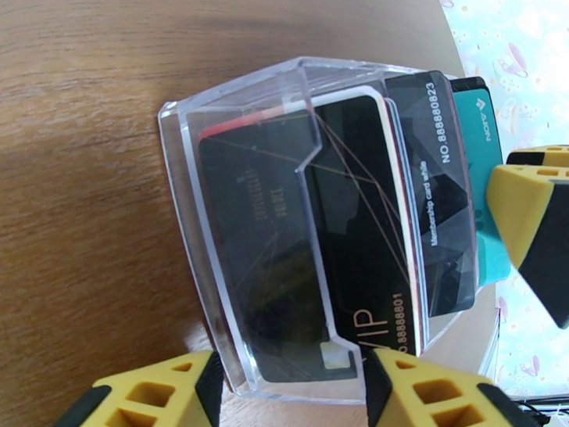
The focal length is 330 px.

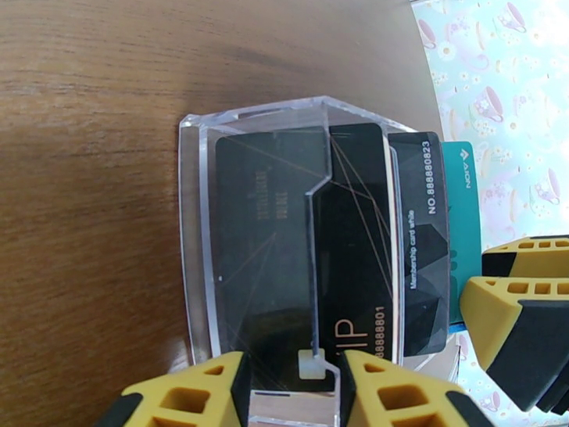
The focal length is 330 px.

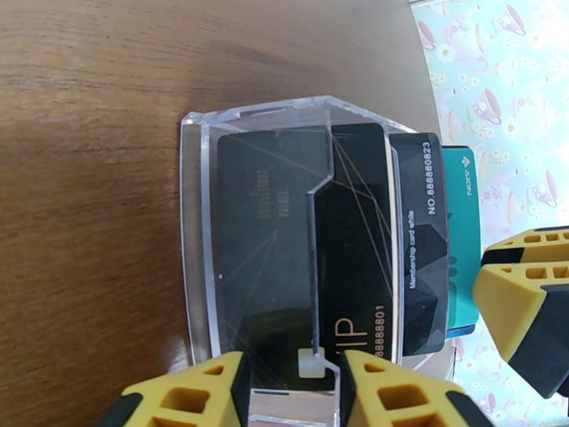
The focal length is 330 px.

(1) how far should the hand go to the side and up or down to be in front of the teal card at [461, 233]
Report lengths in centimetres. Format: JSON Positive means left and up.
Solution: {"left_cm": -7.2, "up_cm": 0.8}
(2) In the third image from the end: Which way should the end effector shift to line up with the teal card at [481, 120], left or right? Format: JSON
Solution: {"result": "right"}
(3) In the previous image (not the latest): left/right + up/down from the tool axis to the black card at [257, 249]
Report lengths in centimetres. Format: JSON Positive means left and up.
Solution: {"left_cm": 1.3, "up_cm": 2.9}
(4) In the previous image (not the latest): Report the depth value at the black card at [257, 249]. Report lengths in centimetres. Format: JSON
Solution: {"result_cm": 9.2}
